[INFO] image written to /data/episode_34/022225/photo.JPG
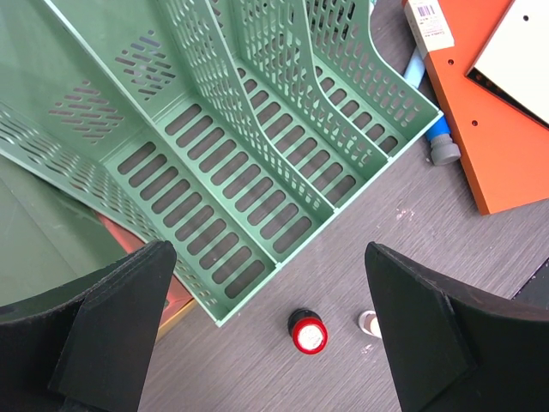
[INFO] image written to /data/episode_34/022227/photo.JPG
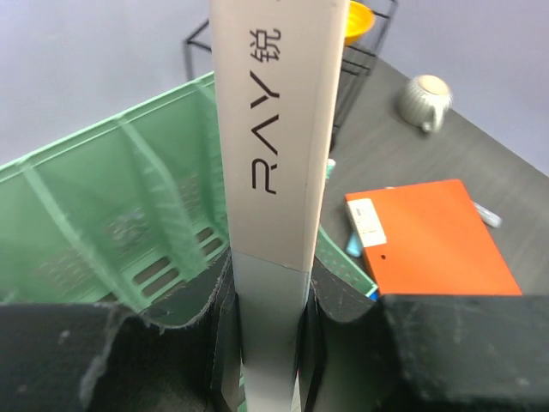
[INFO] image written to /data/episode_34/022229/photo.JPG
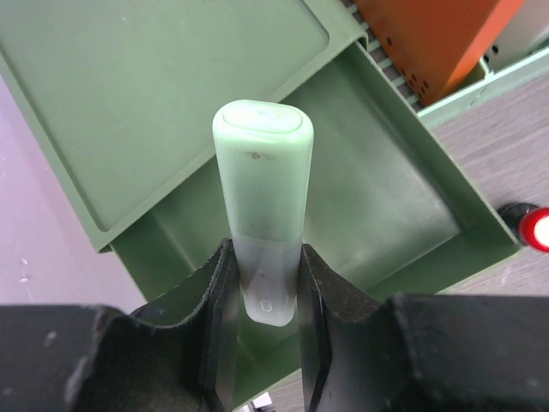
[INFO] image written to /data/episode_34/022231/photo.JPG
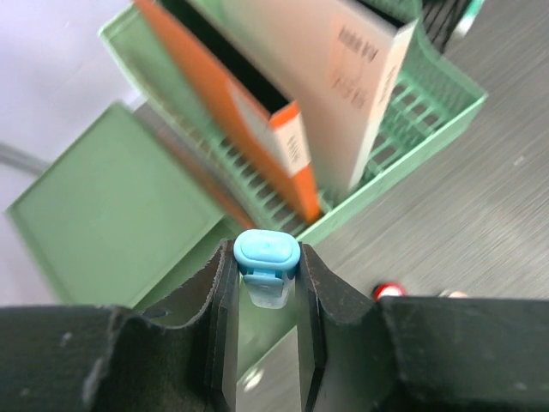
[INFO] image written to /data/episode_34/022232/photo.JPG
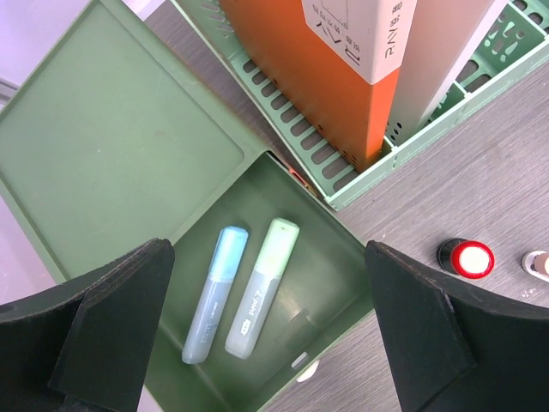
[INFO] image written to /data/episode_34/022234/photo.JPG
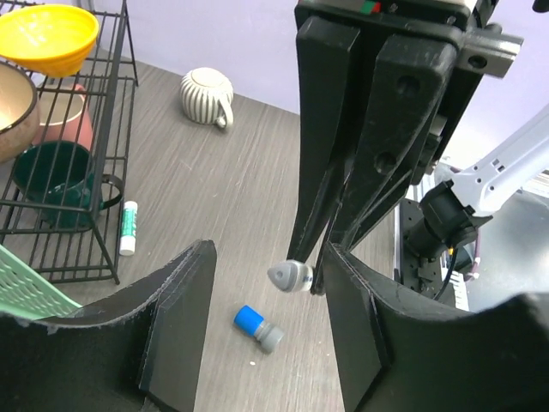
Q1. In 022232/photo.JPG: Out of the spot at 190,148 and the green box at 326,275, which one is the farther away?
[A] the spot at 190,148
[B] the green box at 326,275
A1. B

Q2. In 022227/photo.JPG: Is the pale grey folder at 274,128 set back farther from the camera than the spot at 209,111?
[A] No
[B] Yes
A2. A

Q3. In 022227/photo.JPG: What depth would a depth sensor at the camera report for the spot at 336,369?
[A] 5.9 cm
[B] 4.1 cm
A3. A

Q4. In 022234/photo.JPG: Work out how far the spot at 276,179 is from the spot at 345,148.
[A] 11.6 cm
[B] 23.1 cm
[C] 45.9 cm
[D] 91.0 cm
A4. C

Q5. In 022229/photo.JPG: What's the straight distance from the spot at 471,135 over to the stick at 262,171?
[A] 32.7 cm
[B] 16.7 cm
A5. A

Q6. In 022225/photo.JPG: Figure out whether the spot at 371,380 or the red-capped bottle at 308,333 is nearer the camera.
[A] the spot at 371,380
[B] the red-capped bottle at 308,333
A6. B

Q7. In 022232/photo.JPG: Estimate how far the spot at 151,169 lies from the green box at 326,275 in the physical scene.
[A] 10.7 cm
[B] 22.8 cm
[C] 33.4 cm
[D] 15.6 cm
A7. D

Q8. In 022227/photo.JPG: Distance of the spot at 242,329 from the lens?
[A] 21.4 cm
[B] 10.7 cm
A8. B

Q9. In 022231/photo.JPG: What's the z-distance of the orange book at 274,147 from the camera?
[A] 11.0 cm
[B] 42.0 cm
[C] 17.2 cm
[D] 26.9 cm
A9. D

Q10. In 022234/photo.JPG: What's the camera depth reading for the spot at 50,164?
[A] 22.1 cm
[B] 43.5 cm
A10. B

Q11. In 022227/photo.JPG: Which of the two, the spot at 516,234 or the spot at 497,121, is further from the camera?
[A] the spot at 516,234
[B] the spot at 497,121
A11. B

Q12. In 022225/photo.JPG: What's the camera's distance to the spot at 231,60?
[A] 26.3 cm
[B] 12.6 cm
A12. A

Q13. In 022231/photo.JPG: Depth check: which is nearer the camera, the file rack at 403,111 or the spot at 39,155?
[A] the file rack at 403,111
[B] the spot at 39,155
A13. A

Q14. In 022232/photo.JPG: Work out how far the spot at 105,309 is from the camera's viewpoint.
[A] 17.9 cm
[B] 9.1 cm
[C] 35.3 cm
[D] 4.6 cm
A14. B

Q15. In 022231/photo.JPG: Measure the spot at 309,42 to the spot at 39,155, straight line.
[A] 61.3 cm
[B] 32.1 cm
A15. A

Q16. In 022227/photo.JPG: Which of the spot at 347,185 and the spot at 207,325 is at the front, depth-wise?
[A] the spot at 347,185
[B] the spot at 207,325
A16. B

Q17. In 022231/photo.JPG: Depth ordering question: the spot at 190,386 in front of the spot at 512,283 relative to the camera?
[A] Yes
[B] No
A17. A

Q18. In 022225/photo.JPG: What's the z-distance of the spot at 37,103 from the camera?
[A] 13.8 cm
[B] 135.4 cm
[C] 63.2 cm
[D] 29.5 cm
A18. D

